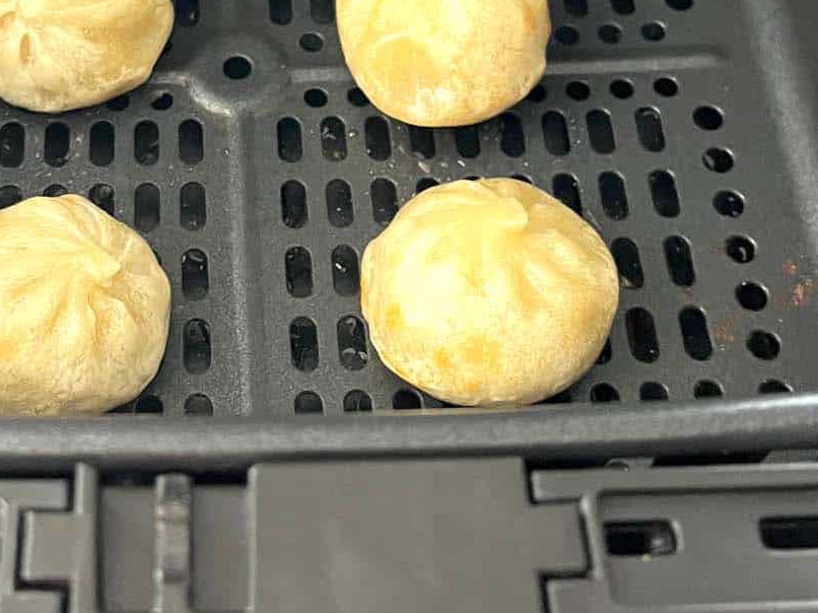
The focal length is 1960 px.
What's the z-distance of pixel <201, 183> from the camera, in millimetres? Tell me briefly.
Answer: Roughly 385 mm from the viewpoint.
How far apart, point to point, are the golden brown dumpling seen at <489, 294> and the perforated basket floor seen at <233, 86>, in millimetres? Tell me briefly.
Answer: About 77 mm apart.
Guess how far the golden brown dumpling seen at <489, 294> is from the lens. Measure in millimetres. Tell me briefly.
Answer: It's about 348 mm away.
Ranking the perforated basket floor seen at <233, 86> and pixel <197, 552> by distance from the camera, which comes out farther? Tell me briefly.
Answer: That's the perforated basket floor seen at <233, 86>.
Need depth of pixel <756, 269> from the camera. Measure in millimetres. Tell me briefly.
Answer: 378 mm from the camera.
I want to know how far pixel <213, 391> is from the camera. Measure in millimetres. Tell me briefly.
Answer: Maybe 360 mm.
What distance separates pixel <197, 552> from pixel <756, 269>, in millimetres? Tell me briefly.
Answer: Just about 163 mm.
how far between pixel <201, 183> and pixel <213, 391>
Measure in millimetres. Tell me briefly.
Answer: I'd say 44 mm.
